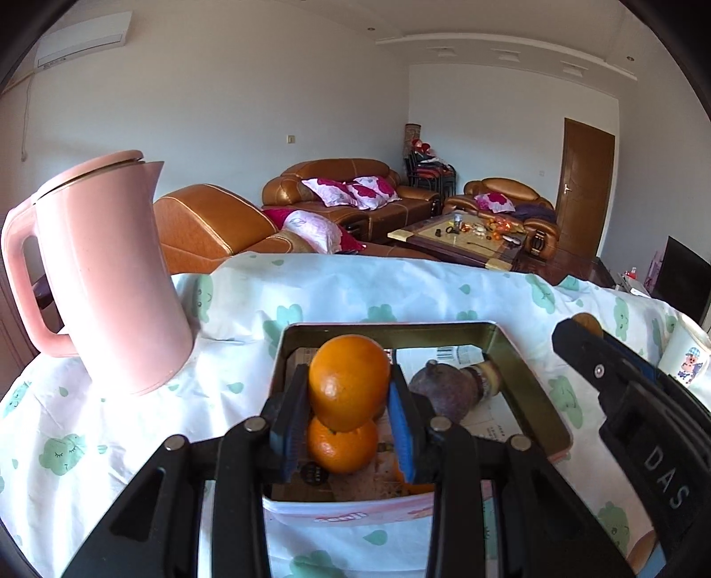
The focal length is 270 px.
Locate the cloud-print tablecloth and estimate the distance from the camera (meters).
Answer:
(133, 423), 0.170 meters

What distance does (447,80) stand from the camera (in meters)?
3.08

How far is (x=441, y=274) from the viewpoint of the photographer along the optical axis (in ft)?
0.94

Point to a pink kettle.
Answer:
(102,276)

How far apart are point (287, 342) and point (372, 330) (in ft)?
0.24

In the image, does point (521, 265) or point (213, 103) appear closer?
point (213, 103)

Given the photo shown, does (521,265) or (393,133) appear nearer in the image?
(521,265)

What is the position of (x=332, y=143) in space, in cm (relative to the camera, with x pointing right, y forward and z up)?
(-18.3, 281.9, 190.4)

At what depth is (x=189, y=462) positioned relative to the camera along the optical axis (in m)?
0.06

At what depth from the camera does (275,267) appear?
0.973ft

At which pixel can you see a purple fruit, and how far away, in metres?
(445, 396), 0.168 metres

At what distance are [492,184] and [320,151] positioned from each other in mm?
2428

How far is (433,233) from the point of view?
1.71 m

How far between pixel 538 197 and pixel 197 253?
401.4 cm

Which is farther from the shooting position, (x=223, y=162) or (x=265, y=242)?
(x=223, y=162)

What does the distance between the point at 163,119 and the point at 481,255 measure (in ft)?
8.16

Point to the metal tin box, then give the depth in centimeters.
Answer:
(525, 372), 18.6 centimeters

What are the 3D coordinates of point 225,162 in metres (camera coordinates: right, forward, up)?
(-1.069, 1.984, 1.249)

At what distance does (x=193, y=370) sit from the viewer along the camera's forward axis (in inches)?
9.25

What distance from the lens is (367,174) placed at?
2998 mm

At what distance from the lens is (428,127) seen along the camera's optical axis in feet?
12.09
